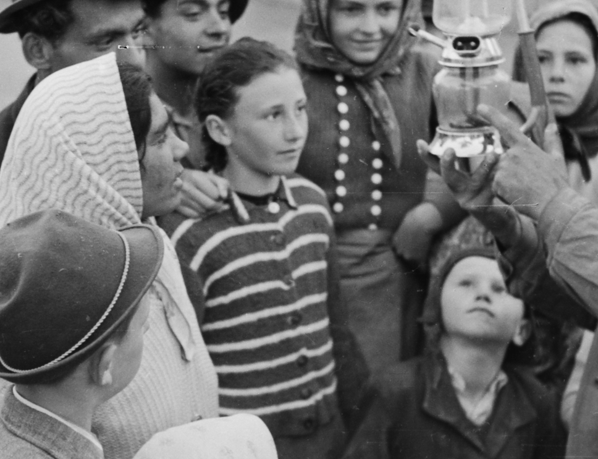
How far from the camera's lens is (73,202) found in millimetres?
2052

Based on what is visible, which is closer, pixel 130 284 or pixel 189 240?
pixel 130 284

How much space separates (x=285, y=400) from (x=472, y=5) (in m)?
1.13

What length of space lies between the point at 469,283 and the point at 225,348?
0.73 m

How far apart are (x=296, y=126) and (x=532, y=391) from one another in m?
1.03

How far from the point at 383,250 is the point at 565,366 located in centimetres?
65

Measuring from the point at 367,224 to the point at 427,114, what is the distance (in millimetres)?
393

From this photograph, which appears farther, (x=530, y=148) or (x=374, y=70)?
(x=374, y=70)

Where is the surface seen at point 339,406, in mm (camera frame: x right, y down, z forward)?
(115, 501, 3096)

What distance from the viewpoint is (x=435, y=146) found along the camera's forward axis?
2.54 m

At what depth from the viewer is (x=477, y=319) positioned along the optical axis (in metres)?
3.06

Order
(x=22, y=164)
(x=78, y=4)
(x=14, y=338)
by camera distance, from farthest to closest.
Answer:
(x=78, y=4)
(x=22, y=164)
(x=14, y=338)

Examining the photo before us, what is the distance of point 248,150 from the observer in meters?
2.90

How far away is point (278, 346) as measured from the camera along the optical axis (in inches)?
113

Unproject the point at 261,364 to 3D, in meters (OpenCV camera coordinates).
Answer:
(-0.10, 0.35, 2.86)

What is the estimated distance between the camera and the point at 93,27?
110 inches

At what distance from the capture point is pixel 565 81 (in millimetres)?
3392

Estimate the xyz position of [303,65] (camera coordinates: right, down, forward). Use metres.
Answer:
(0.01, -0.50, 3.37)

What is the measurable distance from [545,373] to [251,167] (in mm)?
1094

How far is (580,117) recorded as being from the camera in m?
3.45

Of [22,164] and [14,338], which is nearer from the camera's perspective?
[14,338]

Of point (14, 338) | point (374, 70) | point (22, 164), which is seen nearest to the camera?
point (14, 338)

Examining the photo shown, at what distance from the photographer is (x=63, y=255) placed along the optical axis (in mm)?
1762
